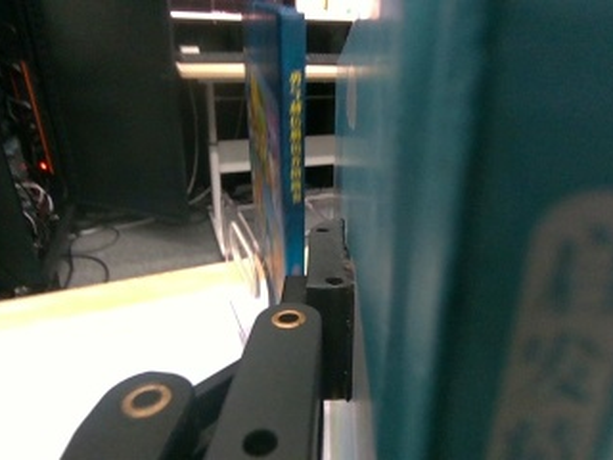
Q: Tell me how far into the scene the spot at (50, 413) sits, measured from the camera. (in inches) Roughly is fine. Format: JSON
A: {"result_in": 14}
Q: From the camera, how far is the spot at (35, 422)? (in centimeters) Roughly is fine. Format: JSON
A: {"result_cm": 34}
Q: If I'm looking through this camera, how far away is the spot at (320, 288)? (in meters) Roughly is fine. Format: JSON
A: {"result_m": 0.09}
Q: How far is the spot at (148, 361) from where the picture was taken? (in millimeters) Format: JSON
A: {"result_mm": 417}
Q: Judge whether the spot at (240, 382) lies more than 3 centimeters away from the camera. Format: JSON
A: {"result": true}
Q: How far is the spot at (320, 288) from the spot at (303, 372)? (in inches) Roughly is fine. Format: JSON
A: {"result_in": 1}
